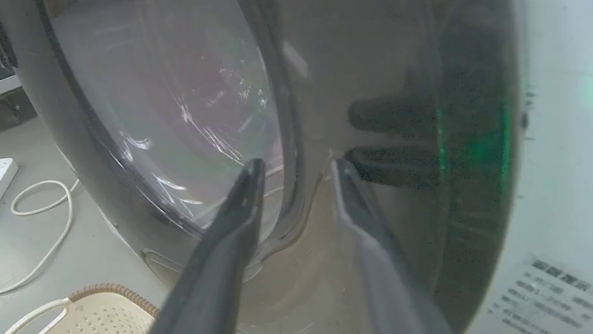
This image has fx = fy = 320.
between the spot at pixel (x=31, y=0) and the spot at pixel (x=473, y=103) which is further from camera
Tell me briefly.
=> The more distant is the spot at pixel (x=31, y=0).
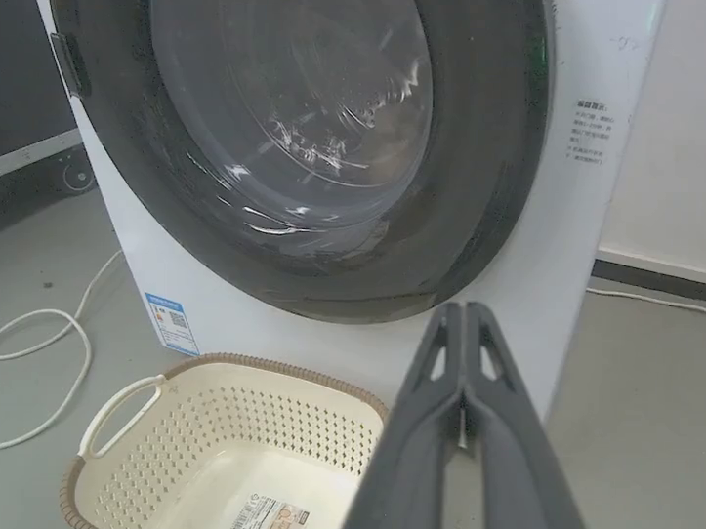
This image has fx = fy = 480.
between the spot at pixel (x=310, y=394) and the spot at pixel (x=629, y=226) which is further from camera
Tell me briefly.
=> The more distant is the spot at pixel (x=629, y=226).
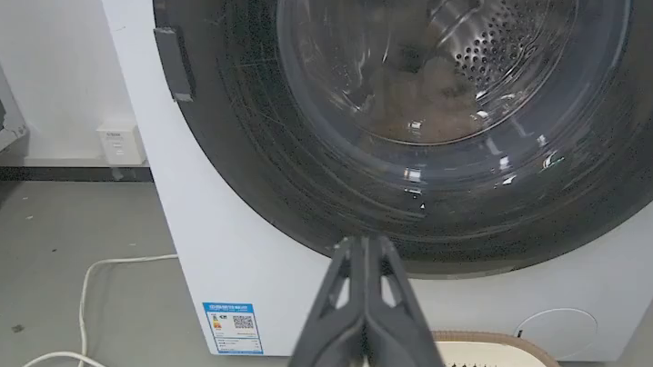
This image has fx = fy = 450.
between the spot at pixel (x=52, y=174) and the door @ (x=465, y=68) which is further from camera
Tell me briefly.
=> The more distant is the spot at pixel (x=52, y=174).
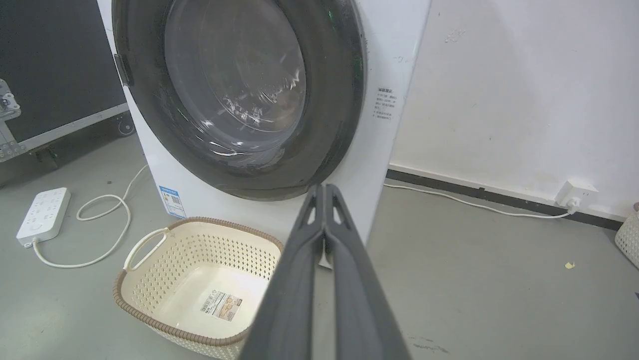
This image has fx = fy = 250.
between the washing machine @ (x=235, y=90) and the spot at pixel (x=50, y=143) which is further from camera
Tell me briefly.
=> The more distant is the spot at pixel (x=50, y=143).
